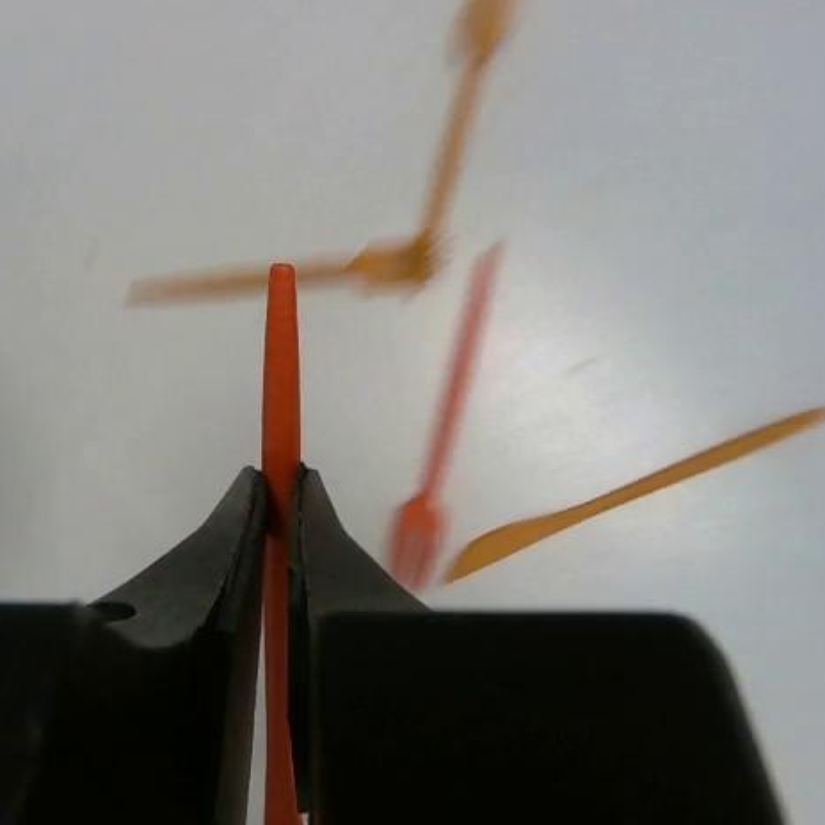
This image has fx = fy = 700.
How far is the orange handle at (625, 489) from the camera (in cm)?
31.7
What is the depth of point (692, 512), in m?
0.319
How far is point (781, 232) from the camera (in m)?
0.323
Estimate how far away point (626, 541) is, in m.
0.324
